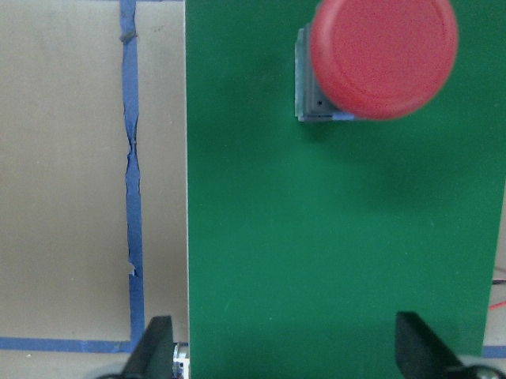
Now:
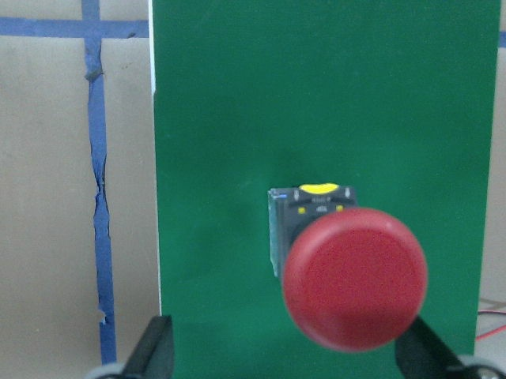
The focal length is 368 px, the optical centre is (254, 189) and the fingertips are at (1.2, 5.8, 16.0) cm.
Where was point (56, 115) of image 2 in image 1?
[92, 76]
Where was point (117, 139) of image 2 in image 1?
[149, 100]
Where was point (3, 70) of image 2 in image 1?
[43, 32]
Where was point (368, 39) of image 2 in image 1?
out of view
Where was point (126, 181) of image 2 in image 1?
[156, 141]
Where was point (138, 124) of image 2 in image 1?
[169, 86]
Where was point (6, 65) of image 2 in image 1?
[47, 27]
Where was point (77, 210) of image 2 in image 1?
[109, 168]
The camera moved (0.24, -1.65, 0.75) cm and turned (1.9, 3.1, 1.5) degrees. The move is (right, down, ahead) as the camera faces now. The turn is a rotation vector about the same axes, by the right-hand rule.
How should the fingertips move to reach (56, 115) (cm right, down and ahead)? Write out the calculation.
Match in image 1: (92, 76)
Lens distortion: small
With the camera's turn undone = (92, 76) rotated by (-1.9, -3.1, -1.5) degrees = (66, 91)
Shift in y = 91 - 115 = -24 px
Pixels from centre = 91 - 189 = -98 px
Depth = (focal length * move down - pixels from centre * move ahead) / shift = (368 * (-1.65) - (-98) * 0.75) / (-24) = (-607.2 - (-73.5)) / (-24) = -533.7 / (-24) = 22.2 cm
Right of the camera = (x - centre x) * depth / focal length = (56 - 254) * 22.2 / 368 = -11.9 cm
Down from the camera = (y - centre y) * depth / focal length = (115 - 189) * 22.2 / 368 = -4.5 cm
From the fingertips = (right, down, depth) - fingertips = (-11.9, -4.5, 22.2) - (1.2, 5.8, 16.0) = (-13.1, -10.3, 6.2) cm
Between the fingers? no
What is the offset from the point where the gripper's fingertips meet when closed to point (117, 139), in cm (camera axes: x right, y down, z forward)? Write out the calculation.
Match in image 1: (149, 100)
Lens distortion: small
With the camera's turn undone = (149, 100) rotated by (-1.9, -3.1, -1.5) degrees = (126, 114)
Shift in y = 114 - 139 = -25 px
Pixels from centre = 114 - 189 = -75 px
Depth = (focal length * move down - pixels from centre * move ahead) / shift = (368 * (-1.65) - (-75) * 0.75) / (-25) = (-607.2 - (-56.25)) / (-25) = -550.95 / (-25) = 22.0 cm
Right of the camera = (x - centre x) * depth / focal length = (117 - 254) * 22.0 / 368 = -8.2 cm
Down from the camera = (y - centre y) * depth / focal length = (139 - 189) * 22.0 / 368 = -3.0 cm
From the fingertips = (right, down, depth) - fingertips = (-8.2, -3.0, 22.0) - (1.2, 5.8, 16.0) = (-9.4, -8.8, 6.0) cm
Between the fingers? no
